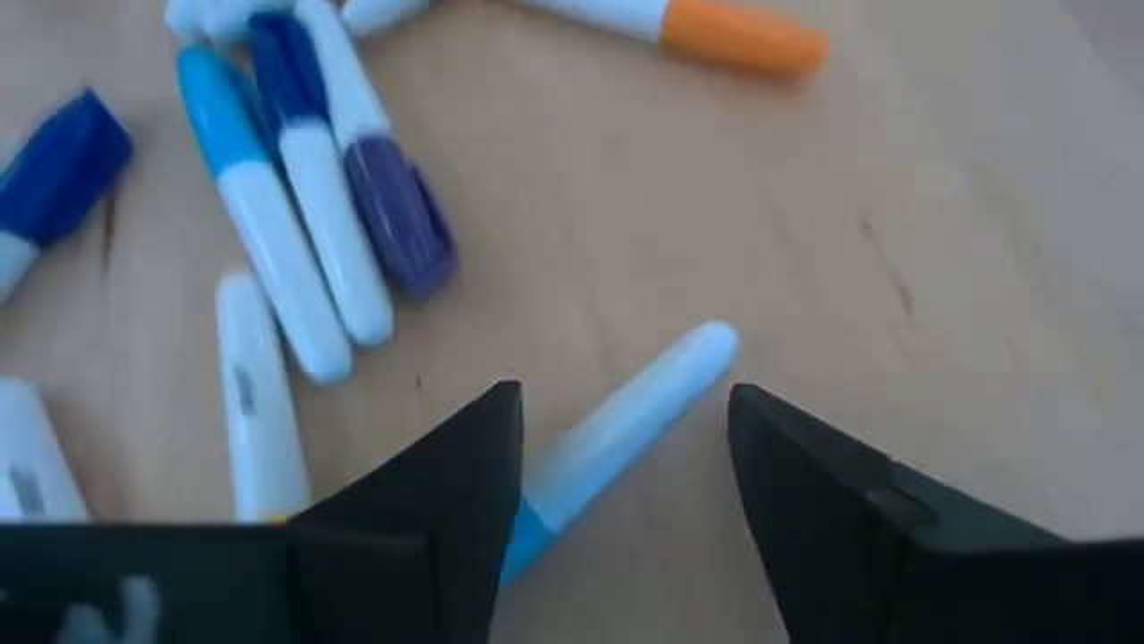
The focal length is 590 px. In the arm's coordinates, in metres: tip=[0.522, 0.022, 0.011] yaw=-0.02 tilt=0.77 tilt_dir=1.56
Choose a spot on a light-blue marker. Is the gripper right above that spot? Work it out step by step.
Light-blue marker: at (608, 439)
Going straight down, the gripper lands at: (626, 420)
Gap right in the picture ≈ -0.004 m
Gap up in the picture ≈ -0.005 m
Picture right, in the arm's axes = (cos(yaw), sin(yaw)) = (cos(-0.02), sin(-0.02)) = (1.000, -0.020)
Picture up, in the arm's axes = (-sin(yaw), cos(yaw)) = (0.020, 1.000)
Move = gap right × picture right + gap up × picture up = -0.004 × (1.000, -0.020) + (-0.005) × (0.020, 1.000) = (-0.004, -0.005) m
New position = tip + move = (0.522, 0.022) + (-0.004, -0.005) = (0.518, 0.017) m
Length of the move = √((-0.004)² + (-0.005)²) = 0.006 m
Lined up (within 0.02 m)? 0.006 < 0.02, so yes
